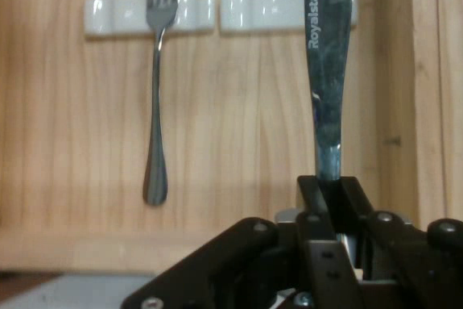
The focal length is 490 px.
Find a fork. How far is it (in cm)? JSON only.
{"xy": [155, 172], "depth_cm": 41.3}
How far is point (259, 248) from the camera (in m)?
0.126
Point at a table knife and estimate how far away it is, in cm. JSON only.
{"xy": [326, 43], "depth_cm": 17.7}
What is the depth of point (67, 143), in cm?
42.5
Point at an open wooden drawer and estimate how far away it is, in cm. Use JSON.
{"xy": [409, 83], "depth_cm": 32.9}
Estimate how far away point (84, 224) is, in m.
0.414
